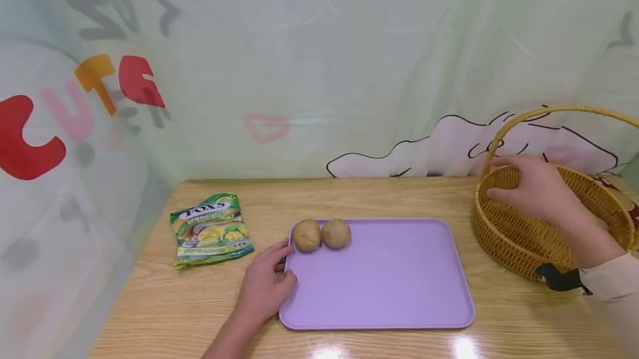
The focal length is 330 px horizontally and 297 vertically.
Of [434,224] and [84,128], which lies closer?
[84,128]

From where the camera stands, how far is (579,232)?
367 mm

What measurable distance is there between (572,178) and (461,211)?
0.229 metres

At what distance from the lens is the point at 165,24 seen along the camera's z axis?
44.3 centimetres

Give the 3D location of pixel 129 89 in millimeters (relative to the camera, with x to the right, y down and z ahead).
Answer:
(-316, -167, 571)

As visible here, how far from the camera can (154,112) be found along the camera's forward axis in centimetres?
60.3

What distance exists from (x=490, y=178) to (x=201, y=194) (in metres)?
0.617

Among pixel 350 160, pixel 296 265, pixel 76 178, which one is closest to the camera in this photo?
pixel 76 178

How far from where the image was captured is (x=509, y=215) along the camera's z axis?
2.055ft

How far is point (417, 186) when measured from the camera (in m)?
0.707

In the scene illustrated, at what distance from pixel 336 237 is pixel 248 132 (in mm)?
262

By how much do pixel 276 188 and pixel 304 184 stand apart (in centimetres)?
6.2

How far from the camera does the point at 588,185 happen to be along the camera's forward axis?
59.0cm

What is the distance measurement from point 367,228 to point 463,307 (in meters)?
0.214

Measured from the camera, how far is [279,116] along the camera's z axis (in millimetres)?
574

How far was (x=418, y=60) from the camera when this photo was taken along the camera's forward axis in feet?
1.552

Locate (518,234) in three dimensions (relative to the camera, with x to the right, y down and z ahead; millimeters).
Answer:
(373, 113, 595)

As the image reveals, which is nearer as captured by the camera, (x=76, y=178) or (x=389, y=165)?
(x=76, y=178)

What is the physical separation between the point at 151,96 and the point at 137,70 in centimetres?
5.2

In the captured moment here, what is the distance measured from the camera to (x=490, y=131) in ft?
1.939

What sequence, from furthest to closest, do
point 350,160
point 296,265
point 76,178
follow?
point 350,160 → point 296,265 → point 76,178

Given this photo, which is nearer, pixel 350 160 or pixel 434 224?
pixel 434 224

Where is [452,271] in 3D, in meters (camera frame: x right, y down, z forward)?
(0.224, 0.170, 0.542)
